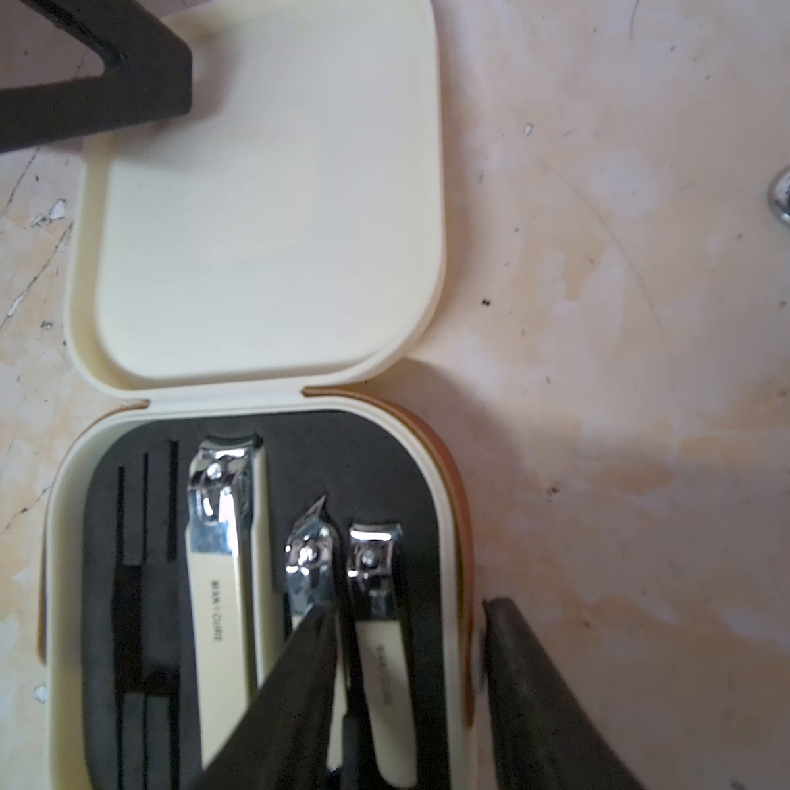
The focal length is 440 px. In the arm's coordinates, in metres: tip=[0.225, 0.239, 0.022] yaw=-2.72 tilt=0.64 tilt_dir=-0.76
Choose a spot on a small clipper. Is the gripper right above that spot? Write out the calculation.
Small clipper: pixel (373, 541)
Spot straight below the gripper: (405, 642)
Error right in the picture: about -0.007 m
Error up in the picture: about 0.019 m
Picture right, in the arm's axes = (cos(yaw), sin(yaw)) = (cos(-2.72), sin(-2.72)) = (-0.912, -0.409)
Picture up, in the arm's axes = (-sin(yaw), cos(yaw)) = (0.409, -0.912)
Move = error right * picture right + error up * picture up = -0.007 * (-0.912, -0.409) + 0.019 * (0.409, -0.912) = (0.014, -0.014) m
Goal = tip + move = (0.225, 0.239) + (0.014, -0.014) = (0.239, 0.225) m
Distance to move = sqrt(0.014^2 + (-0.014)^2) = 0.01980 m
Lined up (within 0.02 m)? 0.01980 < 0.02, so yes
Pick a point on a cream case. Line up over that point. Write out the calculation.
Cream case: pixel (259, 245)
Spot straight below the gripper: (405, 642)
Error right in the picture: about -0.044 m
Error up in the picture: about 0.091 m
Picture right, in the arm's axes = (cos(yaw), sin(yaw)) = (cos(-2.72), sin(-2.72)) = (-0.912, -0.409)
Picture up, in the arm's axes = (-sin(yaw), cos(yaw)) = (0.409, -0.912)
Move = error right * picture right + error up * picture up = -0.044 * (-0.912, -0.409) + 0.091 * (0.409, -0.912) = (0.077, -0.065) m
Goal = tip + move = (0.225, 0.239) + (0.077, -0.065) = (0.302, 0.174) m
Distance to move = sqrt(0.077^2 + (-0.065)^2) = 0.101 m
Lined up before the move (within 0.02 m)? 0.101 >= 0.02, so no
